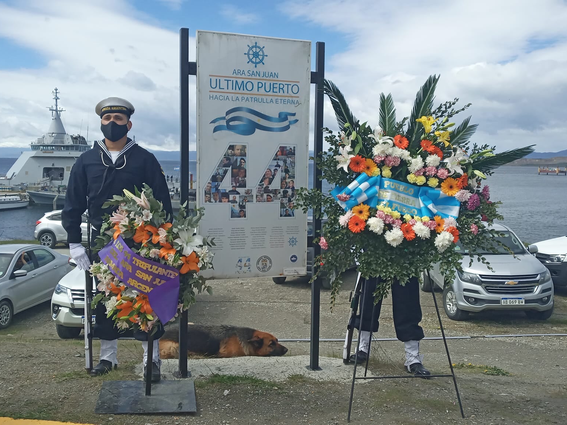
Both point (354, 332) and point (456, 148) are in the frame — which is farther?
point (354, 332)

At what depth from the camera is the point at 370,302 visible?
4.86 m

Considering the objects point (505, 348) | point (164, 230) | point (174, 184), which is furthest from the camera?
point (174, 184)

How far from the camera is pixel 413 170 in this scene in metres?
4.02

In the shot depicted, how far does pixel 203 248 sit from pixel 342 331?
556cm

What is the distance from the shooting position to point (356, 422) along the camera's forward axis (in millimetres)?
3813

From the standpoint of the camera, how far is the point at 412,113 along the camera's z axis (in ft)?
14.7

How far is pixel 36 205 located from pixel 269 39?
5020cm

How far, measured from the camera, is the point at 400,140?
4074 mm

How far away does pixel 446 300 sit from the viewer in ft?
32.6

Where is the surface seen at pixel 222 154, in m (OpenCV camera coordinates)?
(-0.54, -0.52, 4.60)

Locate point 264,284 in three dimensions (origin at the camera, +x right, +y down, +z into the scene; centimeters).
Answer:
(-47, 179, 1293)

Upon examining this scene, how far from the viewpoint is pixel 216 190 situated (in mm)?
4609

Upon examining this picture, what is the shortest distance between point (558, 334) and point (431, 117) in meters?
5.99

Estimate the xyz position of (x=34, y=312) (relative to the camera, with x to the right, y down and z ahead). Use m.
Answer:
(-5.04, 2.03, 10.55)

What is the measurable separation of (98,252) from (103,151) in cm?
109

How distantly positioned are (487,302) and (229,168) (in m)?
6.43

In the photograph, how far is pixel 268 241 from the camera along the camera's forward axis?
4.83 m

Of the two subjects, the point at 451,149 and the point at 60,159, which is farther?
the point at 60,159

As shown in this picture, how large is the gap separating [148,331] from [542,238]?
26.2 m

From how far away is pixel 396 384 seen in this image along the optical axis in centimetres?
458

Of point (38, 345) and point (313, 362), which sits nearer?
point (313, 362)

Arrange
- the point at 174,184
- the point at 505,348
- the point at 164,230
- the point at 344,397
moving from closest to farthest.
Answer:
the point at 164,230
the point at 344,397
the point at 505,348
the point at 174,184
